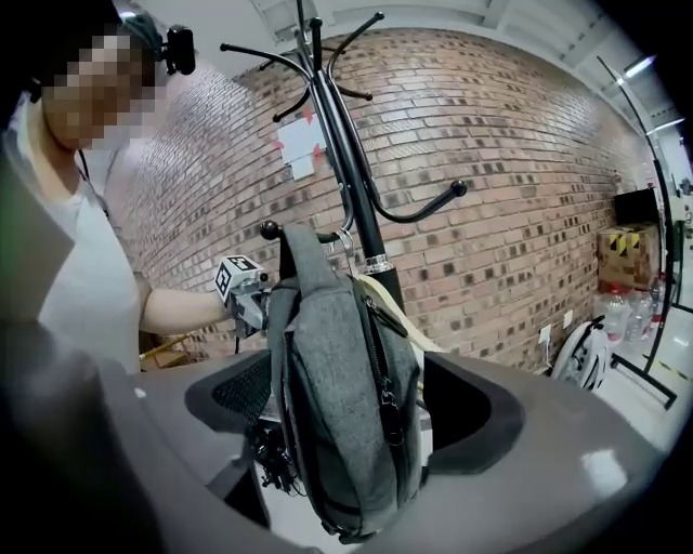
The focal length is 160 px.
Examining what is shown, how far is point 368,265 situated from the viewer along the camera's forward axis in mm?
230

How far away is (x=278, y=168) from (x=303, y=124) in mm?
233

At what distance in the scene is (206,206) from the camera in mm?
693

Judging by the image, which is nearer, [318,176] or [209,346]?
[318,176]

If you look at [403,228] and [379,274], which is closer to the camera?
[379,274]

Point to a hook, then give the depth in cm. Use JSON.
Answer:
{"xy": [269, 229], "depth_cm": 16.1}

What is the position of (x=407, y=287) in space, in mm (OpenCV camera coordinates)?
(229, 45, 593)

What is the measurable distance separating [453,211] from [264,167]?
813mm

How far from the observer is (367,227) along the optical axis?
0.222m

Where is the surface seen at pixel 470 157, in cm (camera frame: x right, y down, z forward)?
(50.0, -47.8, 48.1)

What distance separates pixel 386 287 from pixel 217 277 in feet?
1.023

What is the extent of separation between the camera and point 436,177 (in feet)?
1.705

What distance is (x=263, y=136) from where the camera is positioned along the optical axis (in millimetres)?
597

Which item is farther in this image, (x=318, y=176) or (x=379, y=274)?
(x=318, y=176)

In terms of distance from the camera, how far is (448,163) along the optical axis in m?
0.505

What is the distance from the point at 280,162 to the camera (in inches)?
23.71

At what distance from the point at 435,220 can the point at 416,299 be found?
0.305 metres

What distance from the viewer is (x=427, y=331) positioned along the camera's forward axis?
60.3cm
